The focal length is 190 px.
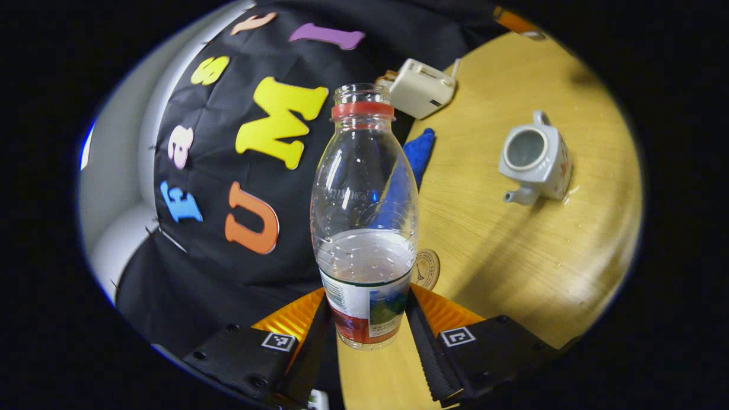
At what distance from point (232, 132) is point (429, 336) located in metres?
0.824

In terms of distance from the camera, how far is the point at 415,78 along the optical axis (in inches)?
12.67

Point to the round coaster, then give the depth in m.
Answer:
(427,269), 0.272 m

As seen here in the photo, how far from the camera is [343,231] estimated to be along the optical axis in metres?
0.085

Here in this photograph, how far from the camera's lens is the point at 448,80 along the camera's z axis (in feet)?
1.077

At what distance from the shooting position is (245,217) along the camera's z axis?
65.0cm

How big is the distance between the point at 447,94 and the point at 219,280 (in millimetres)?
1199

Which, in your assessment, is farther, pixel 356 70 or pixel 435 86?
pixel 356 70

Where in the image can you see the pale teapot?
[535, 157]

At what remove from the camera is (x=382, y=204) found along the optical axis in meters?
0.084

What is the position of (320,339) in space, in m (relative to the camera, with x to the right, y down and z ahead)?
(-0.027, 0.091, 0.083)

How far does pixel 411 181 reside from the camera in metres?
0.092

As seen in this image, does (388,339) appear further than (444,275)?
No

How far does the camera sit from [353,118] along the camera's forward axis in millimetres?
86

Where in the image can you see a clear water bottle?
(363, 187)

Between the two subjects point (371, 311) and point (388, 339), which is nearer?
point (371, 311)

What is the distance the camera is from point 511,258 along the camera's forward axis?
14.5cm

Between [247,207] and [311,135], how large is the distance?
15.80 inches

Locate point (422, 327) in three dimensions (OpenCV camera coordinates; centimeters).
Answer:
(3.1, 7.6, 7.8)

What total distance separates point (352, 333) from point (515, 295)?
158 millimetres
